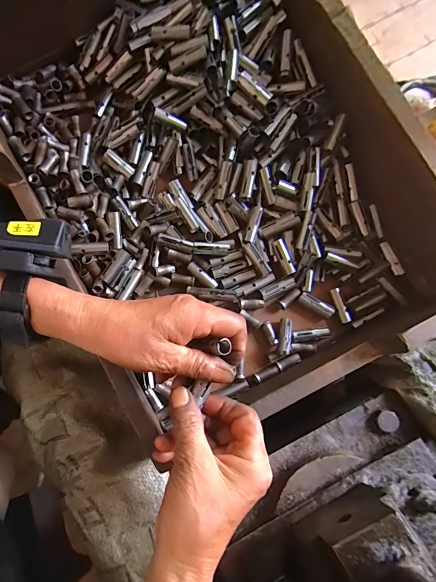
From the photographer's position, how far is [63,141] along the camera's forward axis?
354 mm

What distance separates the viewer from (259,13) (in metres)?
0.363

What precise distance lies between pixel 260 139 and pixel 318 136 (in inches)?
2.15

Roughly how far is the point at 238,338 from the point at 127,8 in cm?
34.5

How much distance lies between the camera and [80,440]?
32.3 centimetres

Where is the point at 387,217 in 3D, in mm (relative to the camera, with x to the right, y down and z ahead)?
(160, -69, 385)

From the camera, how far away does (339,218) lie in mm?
386

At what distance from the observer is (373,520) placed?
0.249 metres

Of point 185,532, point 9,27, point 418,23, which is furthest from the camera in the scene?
point 418,23

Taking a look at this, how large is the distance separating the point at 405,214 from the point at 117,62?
0.331 m

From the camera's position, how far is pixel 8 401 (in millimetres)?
407

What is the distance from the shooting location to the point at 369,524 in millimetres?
247

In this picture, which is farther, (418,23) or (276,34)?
(418,23)

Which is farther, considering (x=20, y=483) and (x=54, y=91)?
(x=20, y=483)

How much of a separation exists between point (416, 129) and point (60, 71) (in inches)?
14.10

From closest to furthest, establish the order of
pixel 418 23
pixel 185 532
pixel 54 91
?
pixel 185 532 < pixel 54 91 < pixel 418 23

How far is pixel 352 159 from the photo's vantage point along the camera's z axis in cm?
38.3

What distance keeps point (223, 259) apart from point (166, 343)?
5.86 inches

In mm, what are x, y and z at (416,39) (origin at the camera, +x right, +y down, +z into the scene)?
(471, -618, 1017)

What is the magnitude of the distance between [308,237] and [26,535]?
21.48 inches

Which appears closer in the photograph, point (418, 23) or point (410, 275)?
point (410, 275)

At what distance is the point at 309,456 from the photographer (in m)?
0.319

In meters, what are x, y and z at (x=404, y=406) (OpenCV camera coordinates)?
(0.161, 0.107, 0.339)
